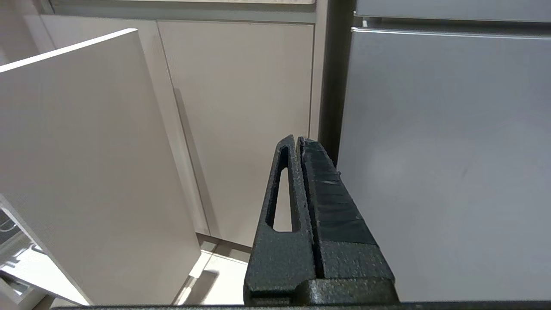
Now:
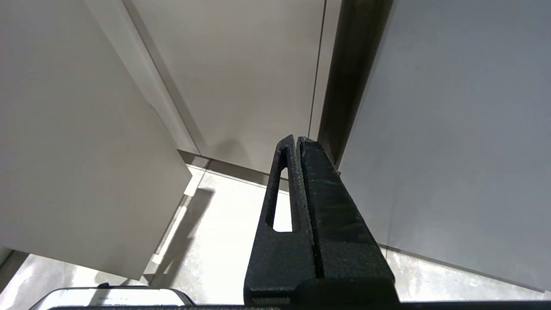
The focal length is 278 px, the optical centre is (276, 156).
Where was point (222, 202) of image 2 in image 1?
[225, 283]
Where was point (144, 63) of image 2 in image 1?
[181, 152]
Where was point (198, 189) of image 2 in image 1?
[203, 271]
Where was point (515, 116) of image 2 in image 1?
[434, 172]
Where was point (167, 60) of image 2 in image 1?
[200, 149]
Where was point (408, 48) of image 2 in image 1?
[358, 131]
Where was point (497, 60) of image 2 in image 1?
[409, 135]
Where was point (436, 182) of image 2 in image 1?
[404, 236]
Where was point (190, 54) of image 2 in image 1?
[217, 145]
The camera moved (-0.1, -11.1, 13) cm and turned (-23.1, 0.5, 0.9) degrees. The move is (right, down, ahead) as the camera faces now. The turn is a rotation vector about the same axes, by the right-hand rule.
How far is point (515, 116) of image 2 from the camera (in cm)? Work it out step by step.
Match in image 1: (434, 172)
Lens distortion: small
Without the rotation = (434, 172) rotated by (23.1, -0.5, -0.9) degrees = (440, 53)
Parallax in x = 440 - 515 = -75 px
Pixels from centre = 440 - 276 = 164 px
Depth = (focal length × move right - pixels from centre × move ahead) / parallax = (278 × (-0.1) - 164 × 13) / (-75) = (-27.8 - 2132) / (-75) = -2159.8 / (-75) = 28.8 cm
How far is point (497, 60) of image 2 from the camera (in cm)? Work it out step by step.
Match in image 1: (409, 135)
Lens distortion: small
Without the rotation = (409, 135) rotated by (23.1, -0.5, -0.9) degrees = (421, 10)
Parallax in x = 421 - 497 = -76 px
Pixels from centre = 421 - 276 = 145 px
Depth = (focal length × move right - pixels from centre × move ahead) / parallax = (278 × (-0.1) - 145 × 13) / (-76) = (-27.8 - 1885) / (-76) = -1912.8 / (-76) = 25.2 cm
